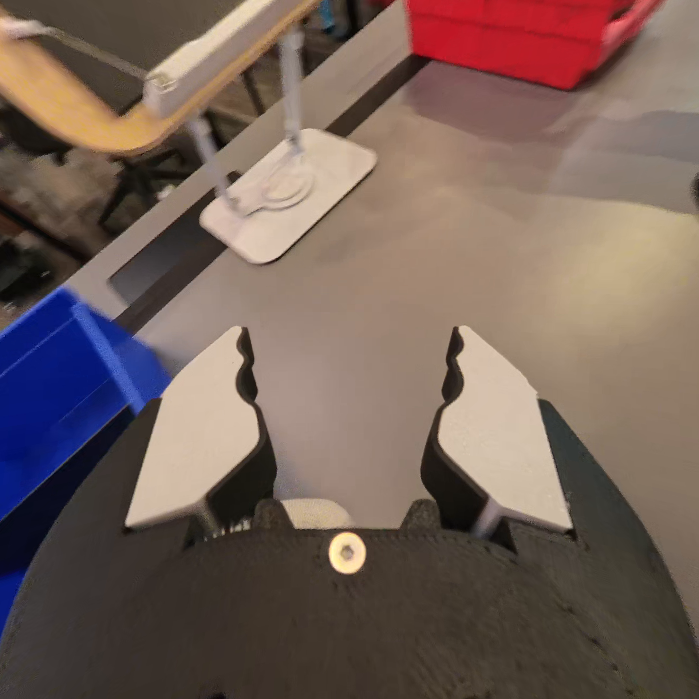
Along the camera's viewing axis, the bare grey table seen at (454, 283) is 30.5 cm out.
From the look of it, the blue bin seen at (64, 397) is 32.2 cm from the camera.
The 3D distance between the blue bin seen at (64, 397) and the bare grey table seen at (454, 283) comes to 43.9 cm.
The distance from the camera to the spot at pixel (500, 415) comes out to 8.0 cm.
distance from the spot at pixel (653, 429) to the spot at pixel (322, 411) is roughly 26.2 cm
The actual distance between the spot at pixel (32, 426) and the spot at pixel (500, 415) is close to 45.6 cm.
